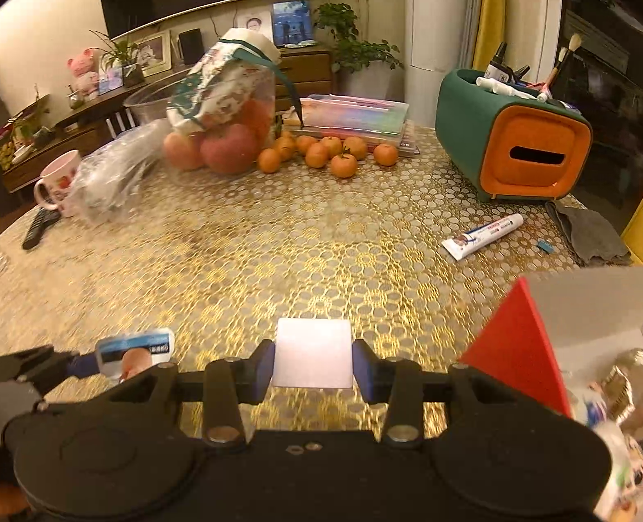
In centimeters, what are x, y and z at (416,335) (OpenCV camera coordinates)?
(7.7, 6.0, 23.5)

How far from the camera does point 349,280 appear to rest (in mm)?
276

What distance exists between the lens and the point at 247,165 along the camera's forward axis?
40.1 cm

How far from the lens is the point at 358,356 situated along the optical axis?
0.12 meters

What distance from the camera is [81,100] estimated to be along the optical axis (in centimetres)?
127.5

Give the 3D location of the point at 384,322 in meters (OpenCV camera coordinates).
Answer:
(0.052, 0.051, 0.244)

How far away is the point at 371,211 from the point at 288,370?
0.801ft

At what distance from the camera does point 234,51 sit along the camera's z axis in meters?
0.32

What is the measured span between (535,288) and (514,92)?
0.835ft

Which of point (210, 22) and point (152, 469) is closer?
point (152, 469)

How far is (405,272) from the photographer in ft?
0.92

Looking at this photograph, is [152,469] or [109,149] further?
[109,149]

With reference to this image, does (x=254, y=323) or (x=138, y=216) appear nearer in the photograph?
(x=254, y=323)

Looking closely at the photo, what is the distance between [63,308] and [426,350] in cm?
39.6

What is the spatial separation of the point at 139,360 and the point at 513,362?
248 mm

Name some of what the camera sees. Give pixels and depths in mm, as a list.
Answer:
- white square block [313,351]: 138 mm
- red box [522,343]: 127 mm
- green-and-orange organiser [513,135]: 267 mm
- toothpaste tube [481,237]: 292 mm

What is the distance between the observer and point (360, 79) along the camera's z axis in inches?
52.07

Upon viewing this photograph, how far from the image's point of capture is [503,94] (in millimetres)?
259
